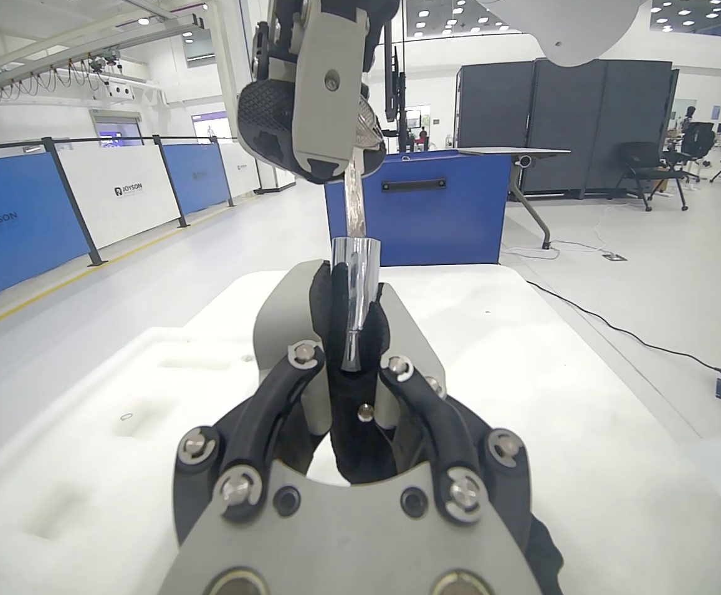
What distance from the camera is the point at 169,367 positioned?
334 millimetres

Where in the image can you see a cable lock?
(356, 295)

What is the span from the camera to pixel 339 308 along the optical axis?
11.1 centimetres

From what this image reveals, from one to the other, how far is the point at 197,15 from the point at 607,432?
277.72 inches

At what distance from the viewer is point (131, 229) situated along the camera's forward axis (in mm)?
3377

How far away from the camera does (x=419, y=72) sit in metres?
5.288

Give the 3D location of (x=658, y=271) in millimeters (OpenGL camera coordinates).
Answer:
(1993, 171, -1907)

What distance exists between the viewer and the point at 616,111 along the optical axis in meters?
3.327

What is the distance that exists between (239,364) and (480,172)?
606 millimetres

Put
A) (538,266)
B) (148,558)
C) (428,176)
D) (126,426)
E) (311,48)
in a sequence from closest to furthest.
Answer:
(311,48)
(148,558)
(126,426)
(428,176)
(538,266)

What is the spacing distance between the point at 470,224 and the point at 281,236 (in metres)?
2.843

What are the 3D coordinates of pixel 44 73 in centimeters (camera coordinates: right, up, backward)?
(-522.9, 370.4, -418.1)

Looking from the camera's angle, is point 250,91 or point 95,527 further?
point 95,527

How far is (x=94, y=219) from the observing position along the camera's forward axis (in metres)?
2.925

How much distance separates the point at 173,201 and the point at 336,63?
480.1 centimetres

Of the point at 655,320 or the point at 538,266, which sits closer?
the point at 655,320

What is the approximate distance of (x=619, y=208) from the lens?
3348 millimetres

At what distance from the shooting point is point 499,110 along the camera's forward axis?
11.625 ft

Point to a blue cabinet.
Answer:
(422, 218)
